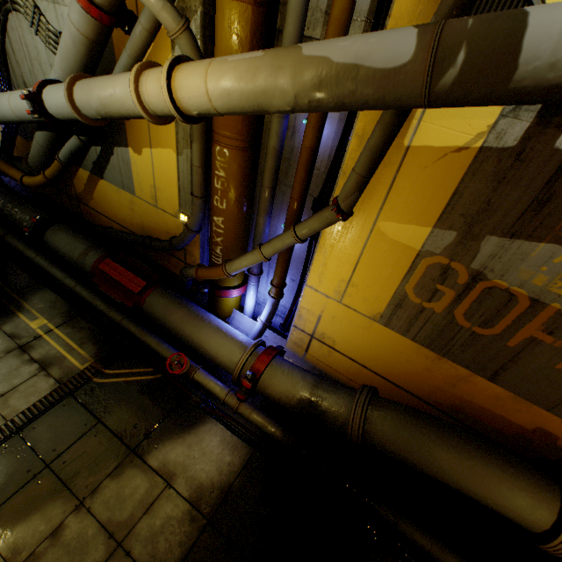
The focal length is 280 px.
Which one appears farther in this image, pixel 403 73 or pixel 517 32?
pixel 403 73

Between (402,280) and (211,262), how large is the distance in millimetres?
3486

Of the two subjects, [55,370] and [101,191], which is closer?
[55,370]

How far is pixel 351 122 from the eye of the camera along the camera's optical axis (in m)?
3.69

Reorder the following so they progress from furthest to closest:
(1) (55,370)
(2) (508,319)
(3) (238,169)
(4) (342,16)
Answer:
(1) (55,370) → (3) (238,169) → (2) (508,319) → (4) (342,16)

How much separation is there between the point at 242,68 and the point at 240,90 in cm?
17

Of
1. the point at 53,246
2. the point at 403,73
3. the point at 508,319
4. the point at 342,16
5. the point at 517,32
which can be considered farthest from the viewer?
the point at 53,246

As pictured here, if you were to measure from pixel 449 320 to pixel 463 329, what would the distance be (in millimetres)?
214

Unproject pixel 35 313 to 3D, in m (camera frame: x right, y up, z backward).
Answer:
(-4.99, -0.67, -5.72)

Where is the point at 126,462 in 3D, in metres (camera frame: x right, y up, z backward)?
(-2.26, -2.65, -4.10)

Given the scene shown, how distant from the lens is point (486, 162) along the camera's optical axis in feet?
9.44

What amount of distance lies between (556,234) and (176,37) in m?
4.82

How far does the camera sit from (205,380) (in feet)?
16.3

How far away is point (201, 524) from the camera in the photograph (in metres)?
3.73

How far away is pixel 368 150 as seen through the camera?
300 cm

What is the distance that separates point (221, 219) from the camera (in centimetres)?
482

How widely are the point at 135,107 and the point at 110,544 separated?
5.32 m

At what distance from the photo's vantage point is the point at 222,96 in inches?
107

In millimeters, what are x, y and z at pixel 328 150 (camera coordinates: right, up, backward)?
(691, 1883, -4059)

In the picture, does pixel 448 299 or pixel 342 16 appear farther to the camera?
pixel 448 299

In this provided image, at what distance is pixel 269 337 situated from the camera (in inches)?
238

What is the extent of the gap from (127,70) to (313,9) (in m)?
2.82

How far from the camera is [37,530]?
342 cm
